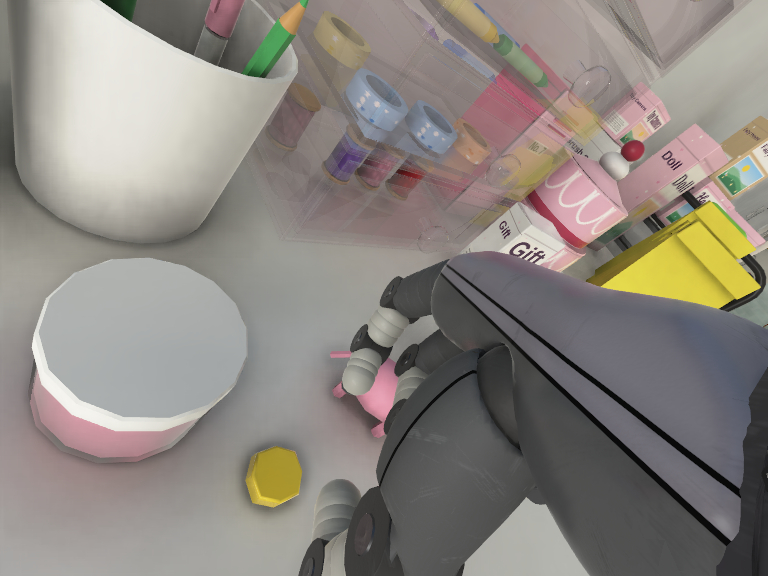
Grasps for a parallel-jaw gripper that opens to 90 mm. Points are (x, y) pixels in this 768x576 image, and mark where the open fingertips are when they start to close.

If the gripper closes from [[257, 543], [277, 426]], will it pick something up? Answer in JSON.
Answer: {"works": true}

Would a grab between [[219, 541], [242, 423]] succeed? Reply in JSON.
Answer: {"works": false, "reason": "slips"}

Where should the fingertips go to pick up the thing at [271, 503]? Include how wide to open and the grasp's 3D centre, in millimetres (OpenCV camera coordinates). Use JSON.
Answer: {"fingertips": [[260, 528], [277, 436]], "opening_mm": 41, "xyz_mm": [-54, 91, 186]}

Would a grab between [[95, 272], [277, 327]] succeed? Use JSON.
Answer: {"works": false, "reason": "slips"}

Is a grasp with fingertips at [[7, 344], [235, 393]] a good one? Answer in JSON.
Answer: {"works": true}

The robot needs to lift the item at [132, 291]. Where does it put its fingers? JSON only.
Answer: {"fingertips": [[6, 326], [240, 399]]}

